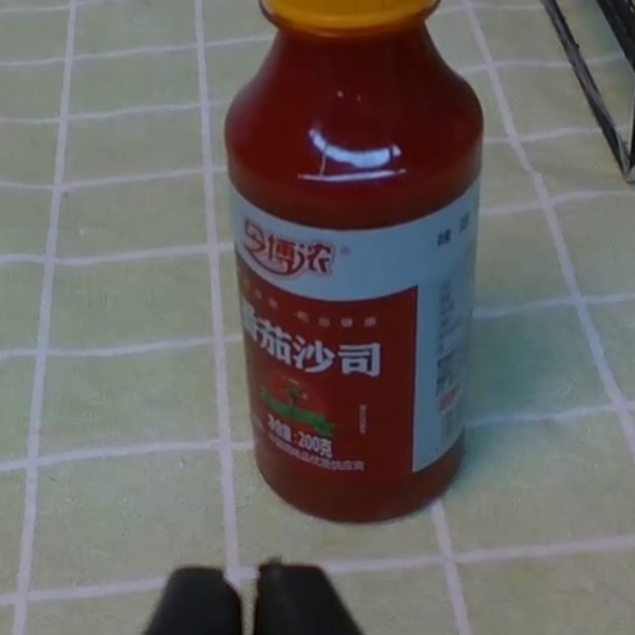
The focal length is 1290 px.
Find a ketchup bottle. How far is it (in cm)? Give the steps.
Location: (355, 125)
Edge pixels: (229, 163), (479, 163)
Size in the image = 479 − 229 = 250 px
Actual size ≈ 4.7 cm
Depth = focal length × actual size ÷ size in the image = 1290 × 4.7 ÷ 250 = 24.3 cm
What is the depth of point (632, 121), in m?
0.40
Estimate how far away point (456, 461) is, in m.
0.30
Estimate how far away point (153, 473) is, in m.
0.31
